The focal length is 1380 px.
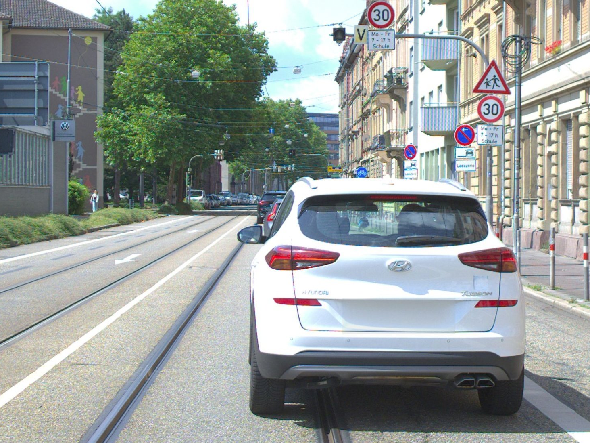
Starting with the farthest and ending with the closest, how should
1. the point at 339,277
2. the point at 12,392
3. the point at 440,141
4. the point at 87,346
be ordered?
1. the point at 440,141
2. the point at 87,346
3. the point at 12,392
4. the point at 339,277

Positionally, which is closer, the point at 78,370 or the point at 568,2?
the point at 78,370

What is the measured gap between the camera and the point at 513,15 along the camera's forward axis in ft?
143

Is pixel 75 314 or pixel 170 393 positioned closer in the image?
pixel 170 393

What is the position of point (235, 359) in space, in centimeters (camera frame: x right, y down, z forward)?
(-56, 129, 1304)

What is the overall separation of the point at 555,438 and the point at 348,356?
1.61 metres

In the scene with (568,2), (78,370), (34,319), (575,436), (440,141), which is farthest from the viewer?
(440,141)

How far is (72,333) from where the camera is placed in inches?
593

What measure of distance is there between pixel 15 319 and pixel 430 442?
9203 mm

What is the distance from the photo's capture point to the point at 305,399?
9.05 metres

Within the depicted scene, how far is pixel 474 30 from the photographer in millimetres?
52776

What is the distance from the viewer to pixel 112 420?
9.55 metres

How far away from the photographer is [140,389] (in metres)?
11.0

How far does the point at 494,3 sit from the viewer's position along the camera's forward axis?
1873 inches

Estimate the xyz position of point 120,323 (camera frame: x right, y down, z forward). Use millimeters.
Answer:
(-2036, 1180, 16164)

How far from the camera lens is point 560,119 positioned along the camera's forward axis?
3593 centimetres

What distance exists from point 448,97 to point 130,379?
50.4 m

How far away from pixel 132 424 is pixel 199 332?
641 centimetres

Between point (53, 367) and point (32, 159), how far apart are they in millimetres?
59573

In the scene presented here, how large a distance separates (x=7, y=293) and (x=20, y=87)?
38314mm

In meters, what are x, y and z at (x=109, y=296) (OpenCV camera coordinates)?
(-2.72, 1.09, 20.35)

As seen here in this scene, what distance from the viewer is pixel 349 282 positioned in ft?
27.4
